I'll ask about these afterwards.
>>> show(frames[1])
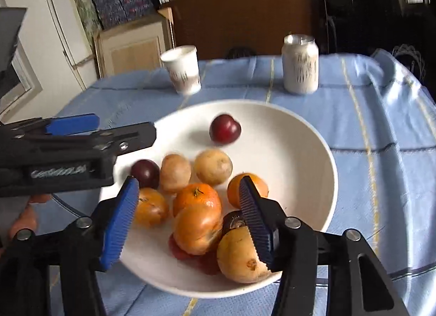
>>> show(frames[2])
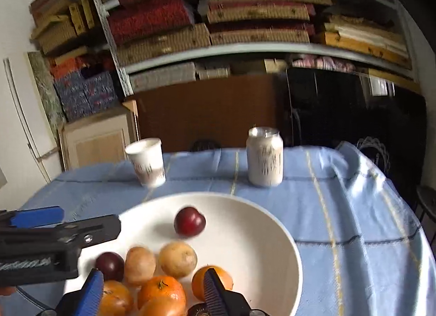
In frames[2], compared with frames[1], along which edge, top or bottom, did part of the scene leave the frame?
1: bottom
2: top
1
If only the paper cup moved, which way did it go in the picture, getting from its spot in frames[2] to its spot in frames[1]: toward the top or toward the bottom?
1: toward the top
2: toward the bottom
1
